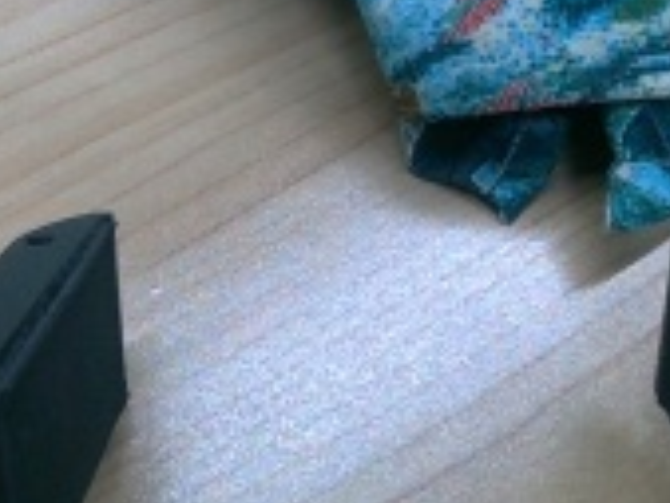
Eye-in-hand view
Prompt: Estimate the camera's range to the spot at column 77, row 338. (in cm) Just the number.
Response: 8.0

Prompt: Estimate the camera's range to the spot at column 438, row 382. (in cm) Just the number.
Response: 11.3

Prompt: Estimate the camera's range to the spot at column 576, row 417. (in cm) Just the number.
Response: 11.2

Prompt: Estimate the camera's range to the spot at column 263, row 425. (in cm) Just the number.
Response: 10.9

Prompt: Estimate the camera's range to the spot at column 446, row 398. (in cm) Just the number.
Response: 11.2

Prompt: Estimate the camera's range to the spot at column 212, row 417. (in cm) Just the number.
Response: 10.9

